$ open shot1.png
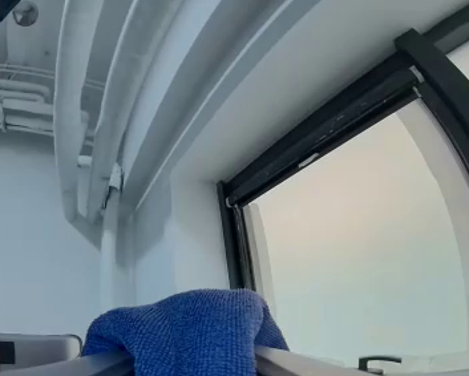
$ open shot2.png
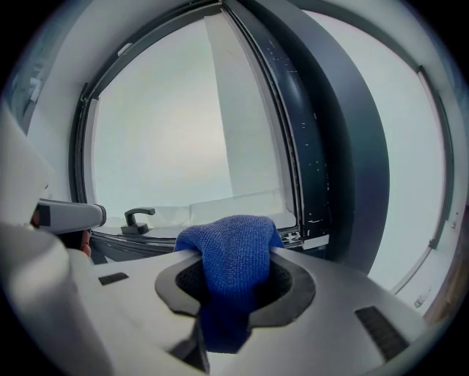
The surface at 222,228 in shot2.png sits 8 cm from the camera.
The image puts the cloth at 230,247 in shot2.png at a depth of 7 cm.
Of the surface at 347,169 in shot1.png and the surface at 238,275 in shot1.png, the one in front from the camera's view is the surface at 347,169 in shot1.png.
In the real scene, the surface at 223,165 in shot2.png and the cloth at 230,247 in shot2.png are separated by 16 cm, point to point.
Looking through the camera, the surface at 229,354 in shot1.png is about 6 cm away.
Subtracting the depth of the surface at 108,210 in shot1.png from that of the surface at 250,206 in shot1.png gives -20 cm.
